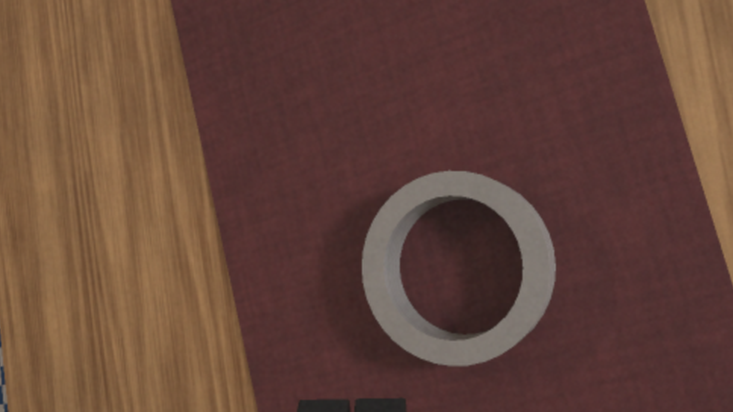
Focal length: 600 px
Question: Could you estimate how far the spot at (461,240) is from the camera? Reply in plain English.
Answer: Seen from the camera, the spot at (461,240) lies at a depth of 33.7 cm.

Question: how far behind the spot at (456,127), depth-wise, is the spot at (235,97)? Reply in plain English.
Answer: Compared with the spot at (456,127), the spot at (235,97) is farther from the lens by 6.5 cm.

Question: Which is nearer in depth, the spot at (34,56) or the spot at (229,193)? Reply in plain English.
Answer: For the spot at (34,56) versus the spot at (229,193), closer to the camera is the spot at (229,193).

Question: Measure how far the spot at (456,127) and the spot at (461,240) are from each other. Reply in plain English.
Answer: Going straight from the spot at (456,127) to the spot at (461,240) covers 6.4 cm.

